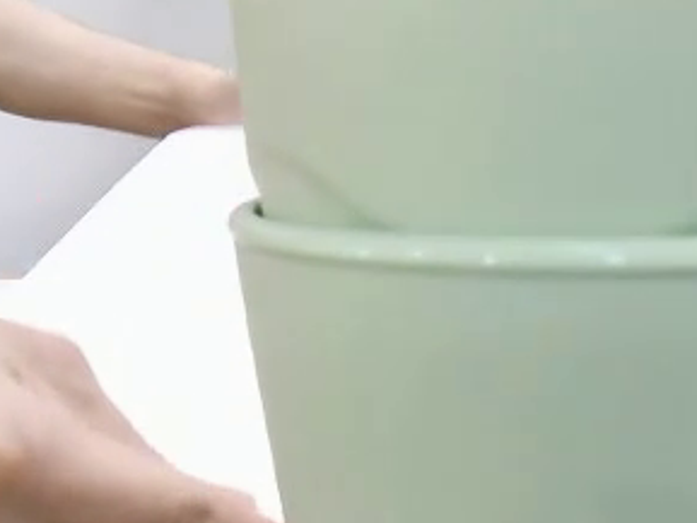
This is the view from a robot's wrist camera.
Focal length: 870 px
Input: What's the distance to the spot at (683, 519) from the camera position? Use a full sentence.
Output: The distance from the camera to the spot at (683, 519) is 0.065 metres.
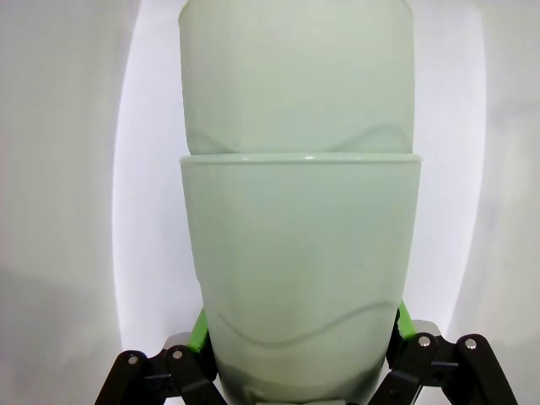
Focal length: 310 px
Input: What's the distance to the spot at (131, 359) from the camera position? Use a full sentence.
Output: The distance from the camera to the spot at (131, 359) is 0.088 metres.
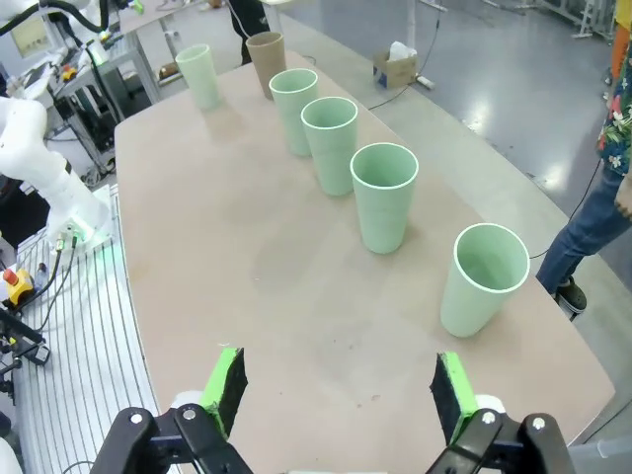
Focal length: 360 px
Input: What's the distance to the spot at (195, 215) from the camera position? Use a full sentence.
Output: The distance from the camera to the spot at (195, 215) is 0.652 metres.
